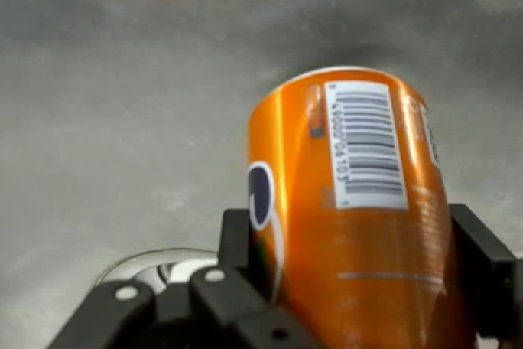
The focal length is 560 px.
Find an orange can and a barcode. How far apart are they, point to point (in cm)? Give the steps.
Orange can: at (350, 220), depth: about 13.5 cm
Barcode: at (368, 169), depth: about 14.1 cm
Gap across the image: about 1.4 cm
Depth gap = 14.1 - 13.5 = 0.6 cm
Straight-line distance = sqrt(gap across the image^2 + depth gap^2) = sqrt(1.4^2 + 0.6^2) = 1.5 cm
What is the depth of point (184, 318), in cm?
11.6
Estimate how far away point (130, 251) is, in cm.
26.8
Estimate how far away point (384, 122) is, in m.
0.149
